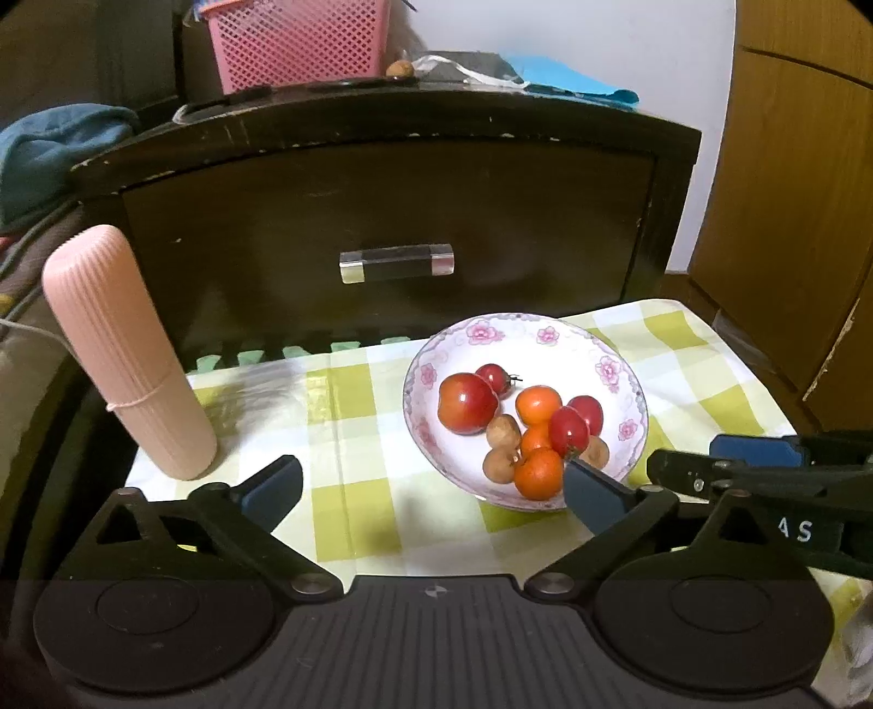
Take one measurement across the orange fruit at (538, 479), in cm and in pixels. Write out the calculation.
Actual size ≈ 3.3 cm
Opposite edges: (537, 501), (541, 448)
Size in the image = √((541 − 537)² + (501 − 448)²) = 53 px
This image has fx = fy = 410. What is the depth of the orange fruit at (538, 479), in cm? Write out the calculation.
Depth = focal length × actual size ÷ size in the image = 410 × 3.3 ÷ 53 = 25.5 cm
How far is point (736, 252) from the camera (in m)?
0.69
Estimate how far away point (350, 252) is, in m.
0.32
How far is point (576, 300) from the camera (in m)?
0.39
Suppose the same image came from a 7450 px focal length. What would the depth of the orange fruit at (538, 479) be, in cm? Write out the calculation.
Depth = focal length × actual size ÷ size in the image = 7450 × 3.3 ÷ 53 = 463.9 cm
